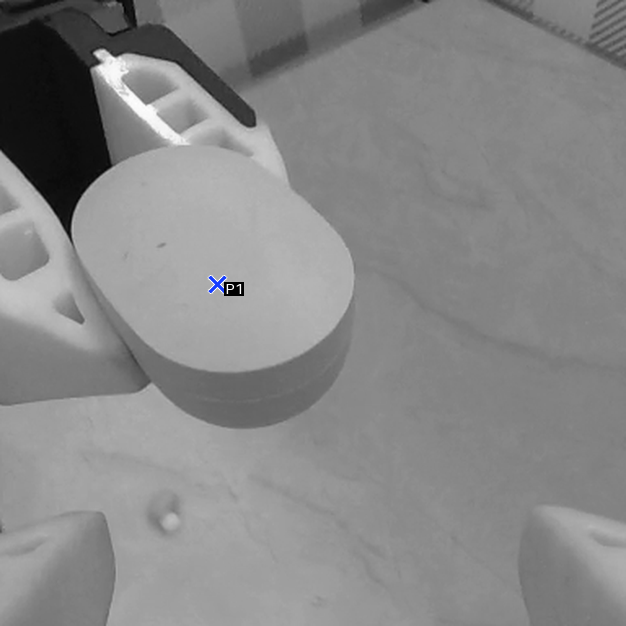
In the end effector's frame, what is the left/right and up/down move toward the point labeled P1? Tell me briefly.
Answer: 1.6 cm to the left and 2.9 cm up, roughly.
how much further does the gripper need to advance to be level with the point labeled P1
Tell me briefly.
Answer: 2.6 cm.
